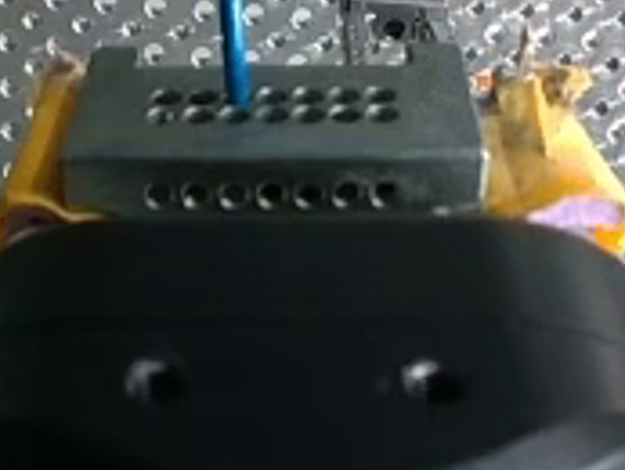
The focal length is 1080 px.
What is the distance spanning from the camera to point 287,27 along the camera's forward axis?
1.452 feet

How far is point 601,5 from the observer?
1.455 feet

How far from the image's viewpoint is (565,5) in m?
0.443

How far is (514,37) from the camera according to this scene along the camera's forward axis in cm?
45.0

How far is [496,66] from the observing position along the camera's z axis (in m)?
0.444
